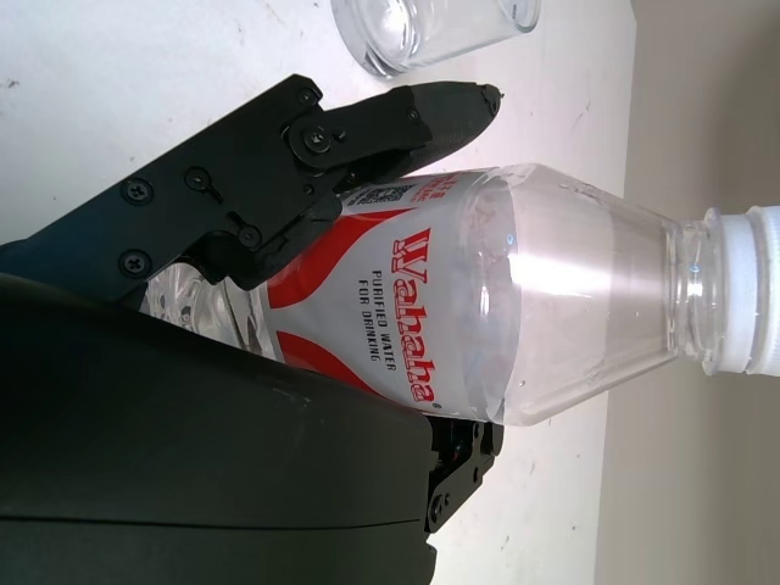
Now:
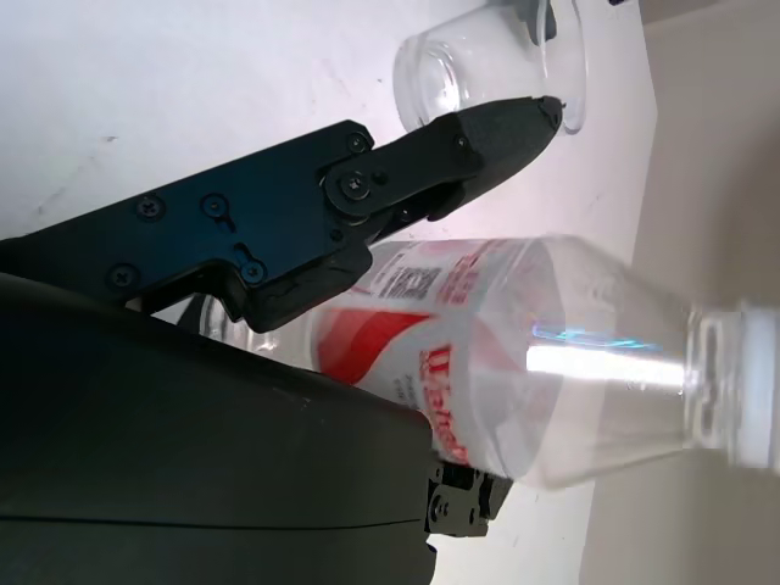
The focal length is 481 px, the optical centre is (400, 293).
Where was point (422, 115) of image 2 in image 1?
[368, 38]
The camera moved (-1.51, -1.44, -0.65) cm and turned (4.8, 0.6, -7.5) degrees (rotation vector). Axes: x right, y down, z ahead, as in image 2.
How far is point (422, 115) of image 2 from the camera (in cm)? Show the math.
Match in image 1: (368, 38)
Lens distortion: small
Corrected for the turn = (368, 38) rotated by (-4.8, -0.6, 7.5) degrees = (394, 85)
Disparity in y = 85 - 115 = -30 px
Pixels from centre = 85 - 293 = -208 px
Depth = (focal length * move down - pixels from centre * move ahead) / disparity = (481 * (-1.44) - (-208) * (-0.65)) / (-30) = (-692.64 - 135.2) / (-30) = -827.84 / (-30) = 27.6 cm
